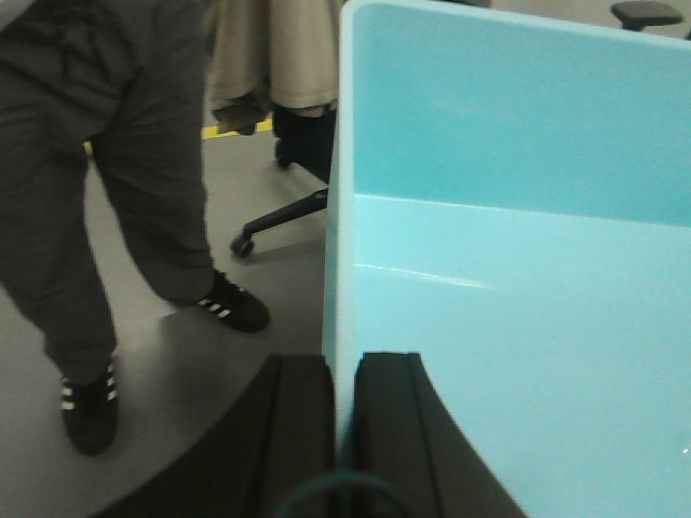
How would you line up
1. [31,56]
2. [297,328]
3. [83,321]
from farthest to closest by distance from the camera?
[297,328]
[83,321]
[31,56]

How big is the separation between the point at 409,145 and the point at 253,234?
4.354ft

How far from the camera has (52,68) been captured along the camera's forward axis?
0.66m

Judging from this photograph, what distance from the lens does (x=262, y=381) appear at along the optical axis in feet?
0.33

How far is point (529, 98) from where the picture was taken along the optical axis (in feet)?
0.62

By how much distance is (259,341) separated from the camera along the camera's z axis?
1291mm

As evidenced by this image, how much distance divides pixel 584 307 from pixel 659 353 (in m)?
0.04

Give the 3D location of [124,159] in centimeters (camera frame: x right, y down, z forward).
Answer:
(-29.3, -10.7, 75.7)

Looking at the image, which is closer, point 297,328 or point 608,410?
point 608,410

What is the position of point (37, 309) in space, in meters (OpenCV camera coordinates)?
(-0.464, 0.117, 0.848)

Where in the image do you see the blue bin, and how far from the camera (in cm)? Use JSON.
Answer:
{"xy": [507, 324], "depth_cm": 23.9}

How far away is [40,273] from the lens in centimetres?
79.4

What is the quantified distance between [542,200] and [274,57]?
78.8 centimetres

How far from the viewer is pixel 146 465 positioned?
1049mm

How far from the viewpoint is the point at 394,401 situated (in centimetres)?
9.0

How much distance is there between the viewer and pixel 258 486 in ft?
0.25

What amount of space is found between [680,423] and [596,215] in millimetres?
96
